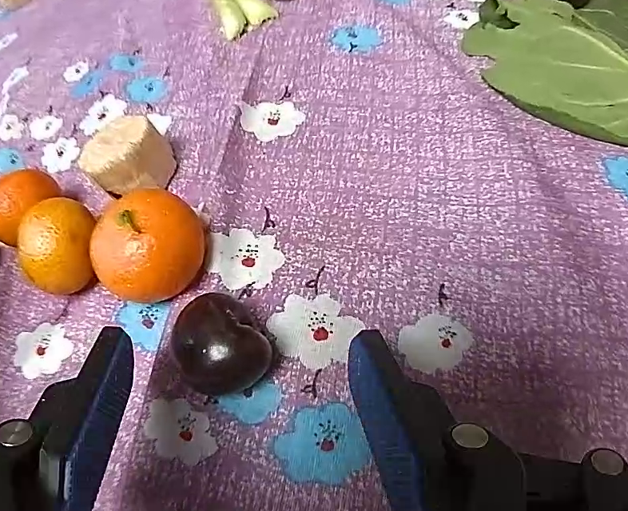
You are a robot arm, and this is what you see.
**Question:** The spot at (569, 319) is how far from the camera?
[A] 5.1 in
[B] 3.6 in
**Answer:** A

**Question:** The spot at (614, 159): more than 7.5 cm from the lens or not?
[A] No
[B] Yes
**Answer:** B

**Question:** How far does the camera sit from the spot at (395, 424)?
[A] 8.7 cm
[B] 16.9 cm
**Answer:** A

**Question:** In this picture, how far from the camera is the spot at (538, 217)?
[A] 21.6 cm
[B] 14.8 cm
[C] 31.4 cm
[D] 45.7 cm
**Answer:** B

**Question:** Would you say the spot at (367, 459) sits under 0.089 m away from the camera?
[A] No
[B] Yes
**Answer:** A

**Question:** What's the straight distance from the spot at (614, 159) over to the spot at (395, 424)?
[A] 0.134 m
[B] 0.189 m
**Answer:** A

